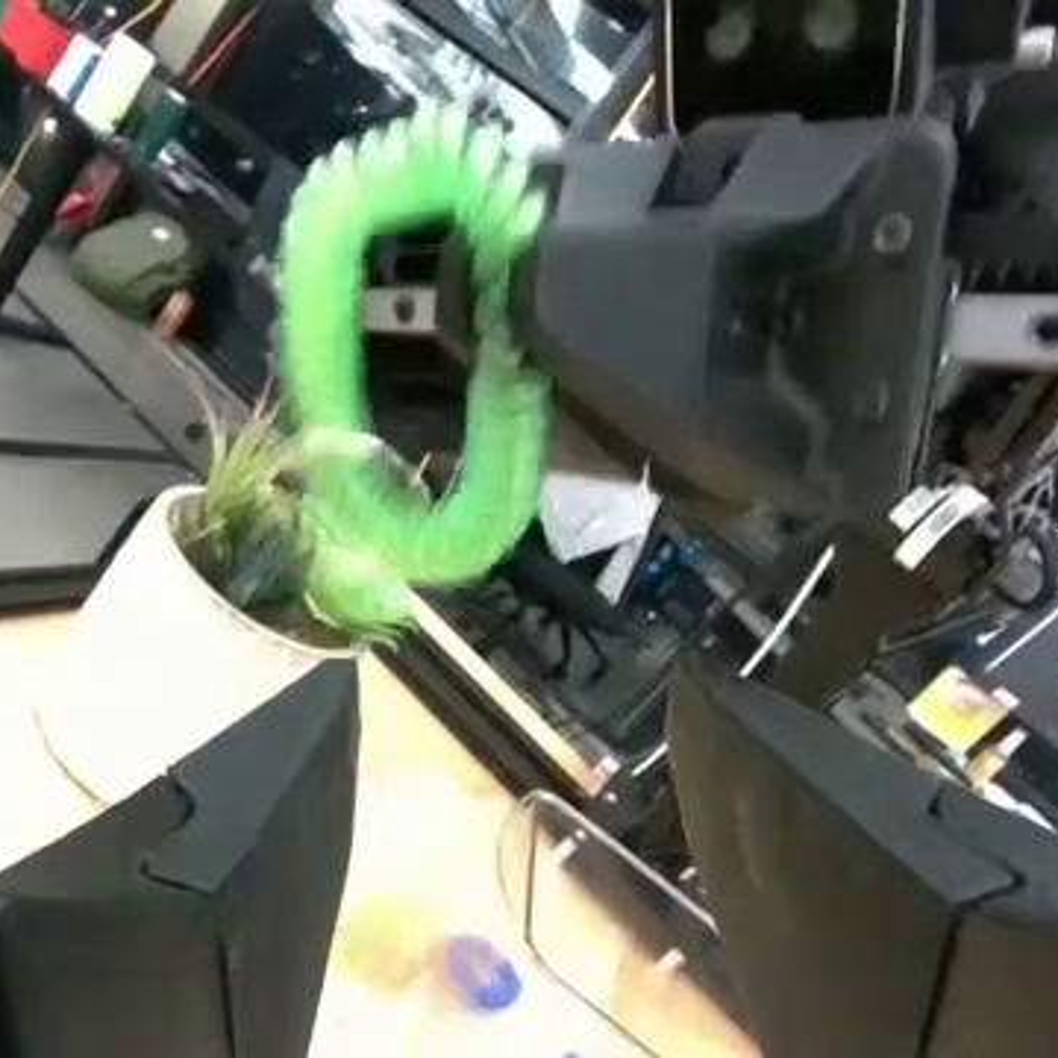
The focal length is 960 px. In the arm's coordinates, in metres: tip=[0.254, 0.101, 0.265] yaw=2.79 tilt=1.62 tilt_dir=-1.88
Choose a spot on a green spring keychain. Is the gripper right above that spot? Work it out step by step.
Green spring keychain: pixel (404, 371)
Going straight down, the gripper lands: below the image
Error right in the image ~ -0.030 m
Error up in the image ~ 0.037 m
Image right, in the arm's axes = (cos(yaw), sin(yaw)) = (cos(2.79), sin(2.79)) = (-0.939, 0.344)
Image up, in the arm's axes = (-sin(yaw), cos(yaw)) = (-0.344, -0.939)
Move = error right * image right + error up * image up = -0.030 * (-0.939, 0.344) + 0.037 * (-0.344, -0.939) = (0.015, -0.045) m
New position = tip + move = (0.254, 0.101) + (0.015, -0.045) = (0.269, 0.056) m
Distance to move = sqrt(0.015**2 + (-0.045)**2) = 0.047 m
Lined up (within 0.02 m)? 0.047 >= 0.02, so no
